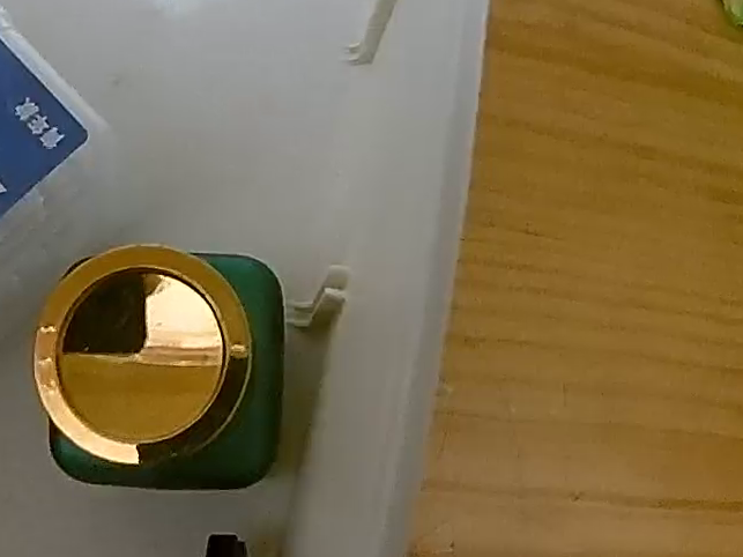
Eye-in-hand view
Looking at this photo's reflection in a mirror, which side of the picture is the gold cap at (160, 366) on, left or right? right
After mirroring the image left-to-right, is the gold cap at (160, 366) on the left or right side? right
